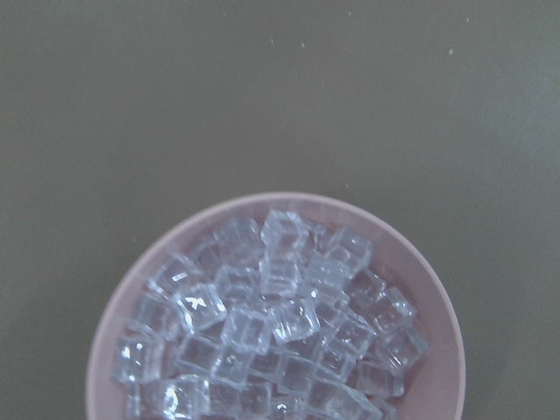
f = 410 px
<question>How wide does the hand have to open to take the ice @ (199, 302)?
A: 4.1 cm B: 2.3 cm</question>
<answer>B: 2.3 cm</answer>
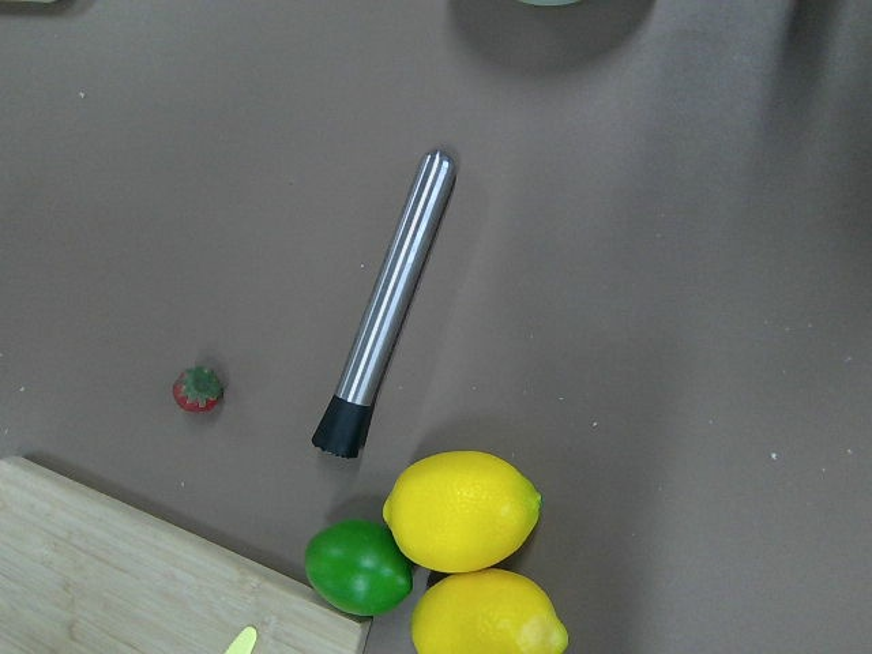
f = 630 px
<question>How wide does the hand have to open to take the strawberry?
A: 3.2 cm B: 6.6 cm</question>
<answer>A: 3.2 cm</answer>
